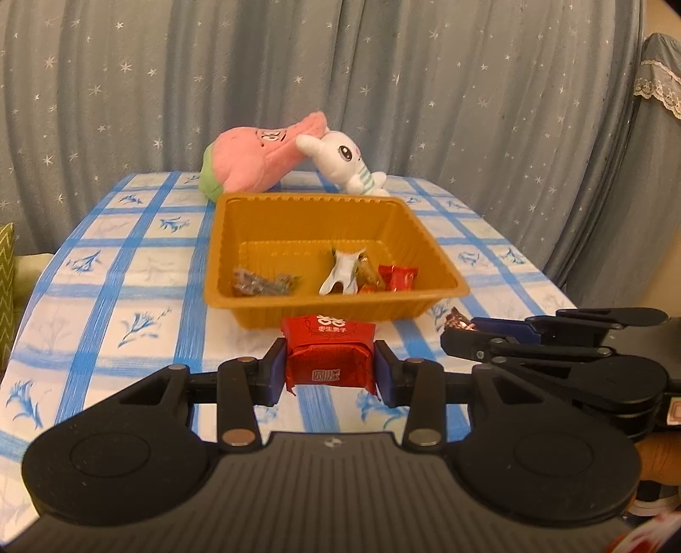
Which would the camera see as farther away: the surface at (275, 120) or the worktop @ (141, 272)? -> surface at (275, 120)
What's the distance between the surface at (537, 406) and the surface at (342, 111) in mm? Number only. -> 762
Would you say the grey-blue curtain @ (426, 85) sits under 1800 mm away from the camera? Yes or no? -> Yes
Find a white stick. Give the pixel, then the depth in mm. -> No white stick in this image
Judging from the image, how far is the surface at (187, 178) from the surface at (565, 173) in mm? Number only. -> 1250
The tray @ (273, 217) is how far from the camera in mm? Number only. -> 426
